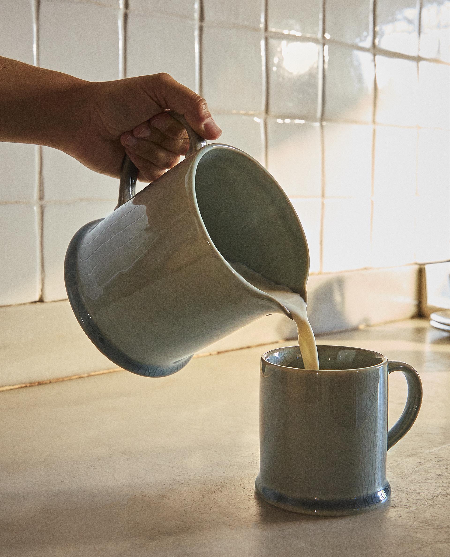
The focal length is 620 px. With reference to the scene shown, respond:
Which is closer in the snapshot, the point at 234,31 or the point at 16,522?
the point at 16,522

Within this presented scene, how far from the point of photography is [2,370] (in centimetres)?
77

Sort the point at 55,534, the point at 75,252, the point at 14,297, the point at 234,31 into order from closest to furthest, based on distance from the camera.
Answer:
the point at 55,534 < the point at 75,252 < the point at 14,297 < the point at 234,31

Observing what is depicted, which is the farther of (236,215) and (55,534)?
(236,215)

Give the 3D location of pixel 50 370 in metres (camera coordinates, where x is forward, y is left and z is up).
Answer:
(0.81, 0.23, -0.12)

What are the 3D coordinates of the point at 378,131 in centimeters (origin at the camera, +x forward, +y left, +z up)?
(120, -30, 28)

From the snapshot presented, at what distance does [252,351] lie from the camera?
3.22 ft

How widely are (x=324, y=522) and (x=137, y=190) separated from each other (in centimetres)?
56

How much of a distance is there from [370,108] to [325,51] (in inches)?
6.0

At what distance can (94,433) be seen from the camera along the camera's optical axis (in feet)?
2.02

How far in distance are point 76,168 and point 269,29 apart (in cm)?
42

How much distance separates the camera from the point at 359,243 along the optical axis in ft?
3.87

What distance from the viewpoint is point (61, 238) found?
81 centimetres

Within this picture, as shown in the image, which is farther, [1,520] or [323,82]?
[323,82]

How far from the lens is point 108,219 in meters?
0.48

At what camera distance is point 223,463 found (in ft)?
1.78

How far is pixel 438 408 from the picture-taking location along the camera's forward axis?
0.69 meters

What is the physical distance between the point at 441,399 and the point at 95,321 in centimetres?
44

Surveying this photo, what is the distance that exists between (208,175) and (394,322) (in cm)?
83

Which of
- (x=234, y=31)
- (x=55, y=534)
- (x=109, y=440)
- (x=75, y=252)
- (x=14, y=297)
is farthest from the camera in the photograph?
(x=234, y=31)

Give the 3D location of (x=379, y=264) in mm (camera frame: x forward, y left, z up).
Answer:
(1219, -303, 28)

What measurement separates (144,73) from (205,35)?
128 mm

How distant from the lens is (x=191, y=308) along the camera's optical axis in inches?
16.2
